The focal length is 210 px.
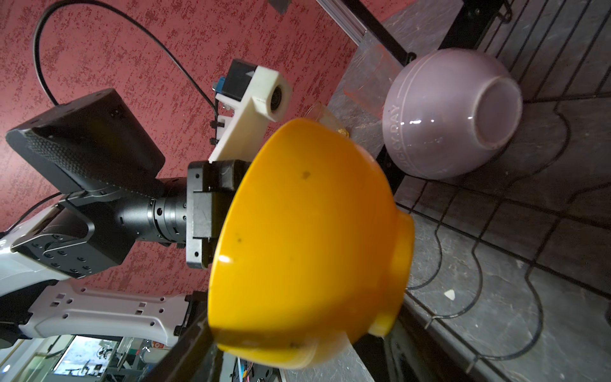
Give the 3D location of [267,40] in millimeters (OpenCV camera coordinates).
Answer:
(-97, -385, 608)

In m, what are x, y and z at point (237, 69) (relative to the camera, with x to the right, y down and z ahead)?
(-0.050, -0.085, 0.168)

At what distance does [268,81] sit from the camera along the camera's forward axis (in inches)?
6.43

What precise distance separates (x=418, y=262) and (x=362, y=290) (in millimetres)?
206

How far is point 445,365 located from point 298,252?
5.3 centimetres

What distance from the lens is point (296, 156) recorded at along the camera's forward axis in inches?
2.71

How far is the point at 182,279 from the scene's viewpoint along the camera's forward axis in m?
0.670

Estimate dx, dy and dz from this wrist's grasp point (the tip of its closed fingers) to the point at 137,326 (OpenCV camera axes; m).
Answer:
(-0.252, 0.154, 0.236)

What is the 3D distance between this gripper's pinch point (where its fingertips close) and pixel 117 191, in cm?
15.6

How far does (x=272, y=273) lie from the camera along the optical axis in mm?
60

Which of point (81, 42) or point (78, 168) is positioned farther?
point (81, 42)

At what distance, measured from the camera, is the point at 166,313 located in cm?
35.0

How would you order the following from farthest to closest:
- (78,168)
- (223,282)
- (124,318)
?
(124,318) → (78,168) → (223,282)

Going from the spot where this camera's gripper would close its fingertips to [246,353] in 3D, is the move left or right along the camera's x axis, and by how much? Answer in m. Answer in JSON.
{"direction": "left", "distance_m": 0.016}

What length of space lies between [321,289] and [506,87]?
201 mm

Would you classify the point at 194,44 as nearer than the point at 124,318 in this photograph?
No

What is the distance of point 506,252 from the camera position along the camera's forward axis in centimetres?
16.4

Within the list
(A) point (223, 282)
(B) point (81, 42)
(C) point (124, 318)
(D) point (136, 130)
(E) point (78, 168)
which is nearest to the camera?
(A) point (223, 282)

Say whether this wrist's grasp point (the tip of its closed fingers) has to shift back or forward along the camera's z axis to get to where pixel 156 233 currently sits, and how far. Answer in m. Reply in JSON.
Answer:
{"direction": "forward", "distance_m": 0.084}

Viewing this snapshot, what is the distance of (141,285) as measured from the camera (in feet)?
2.078

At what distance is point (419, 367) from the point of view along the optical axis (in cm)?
6.4

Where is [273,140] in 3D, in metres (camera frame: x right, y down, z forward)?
(-0.009, -0.014, 0.071)

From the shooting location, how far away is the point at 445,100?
0.161 metres

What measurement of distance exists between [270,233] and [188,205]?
0.096 metres

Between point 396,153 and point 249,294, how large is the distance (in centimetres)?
18.2

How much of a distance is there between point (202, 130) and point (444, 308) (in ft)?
2.047

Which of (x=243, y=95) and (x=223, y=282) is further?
(x=243, y=95)
